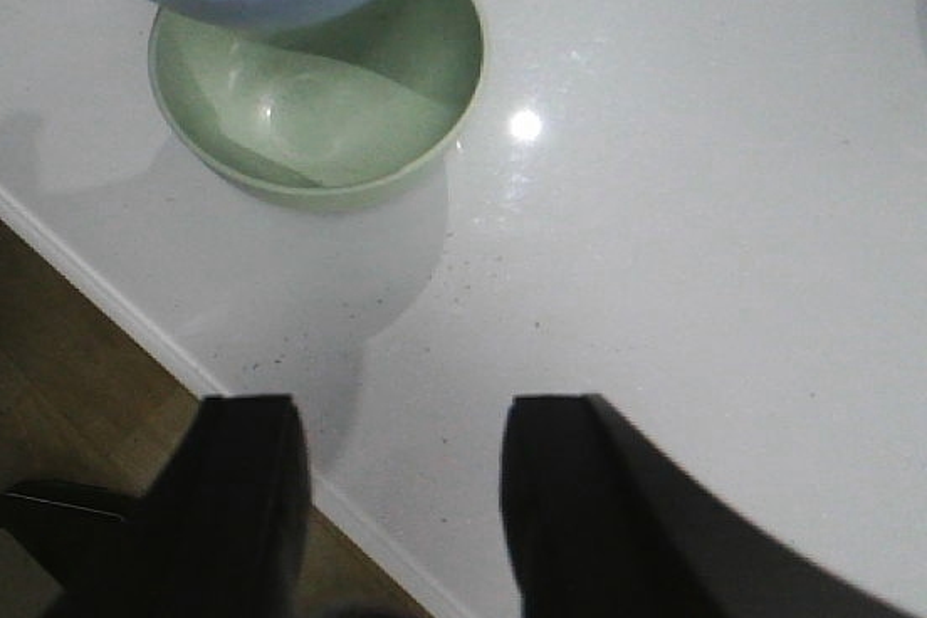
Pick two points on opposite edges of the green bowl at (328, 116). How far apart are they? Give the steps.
Physical span ≈ 12.0 cm
Edge pixels: (174, 125), (480, 63)
Span in the image = √((480 - 174)² + (125 - 63)²) = 312 px
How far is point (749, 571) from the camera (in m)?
0.072
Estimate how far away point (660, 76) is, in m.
0.397
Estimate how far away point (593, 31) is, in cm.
40.8
